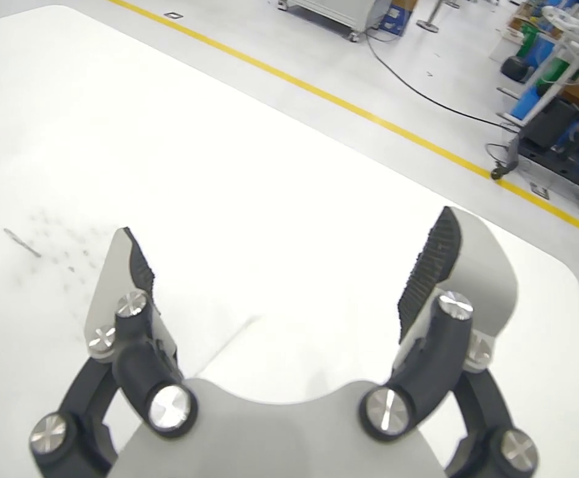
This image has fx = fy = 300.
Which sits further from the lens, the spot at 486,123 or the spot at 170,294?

the spot at 486,123

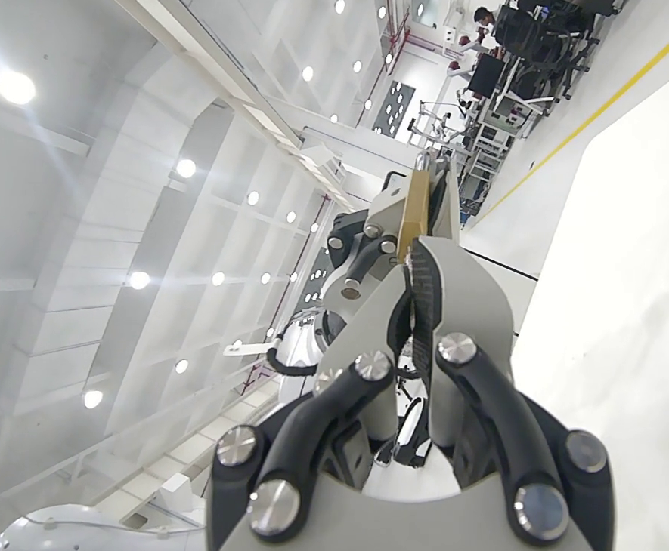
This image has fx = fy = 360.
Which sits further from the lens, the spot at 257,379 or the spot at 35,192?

the spot at 257,379

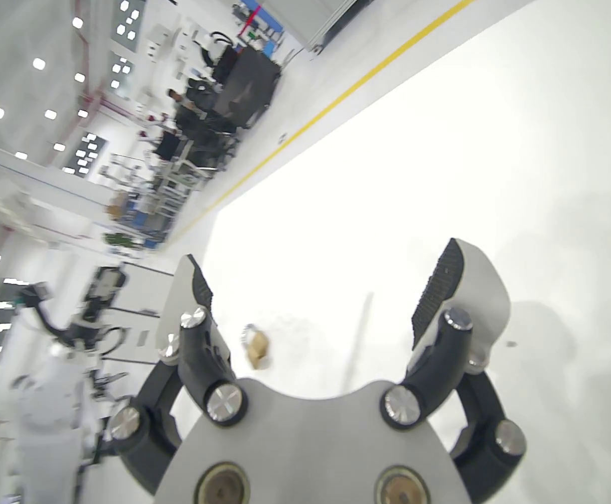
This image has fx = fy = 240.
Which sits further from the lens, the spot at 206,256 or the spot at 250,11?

the spot at 250,11

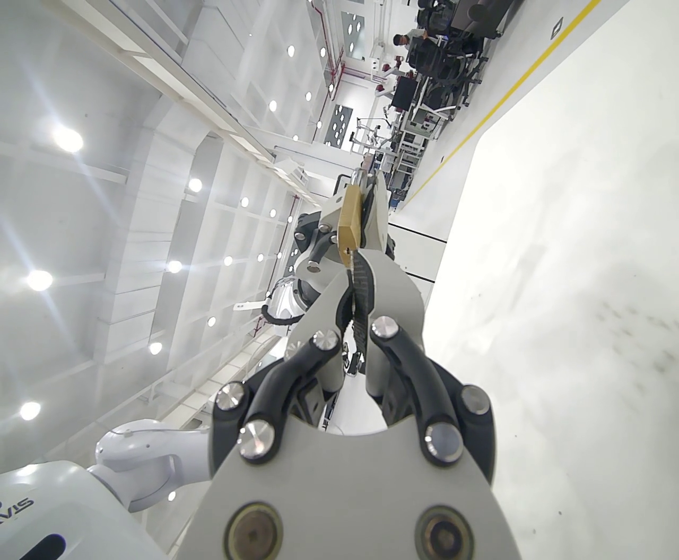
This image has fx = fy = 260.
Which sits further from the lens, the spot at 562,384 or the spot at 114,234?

the spot at 114,234

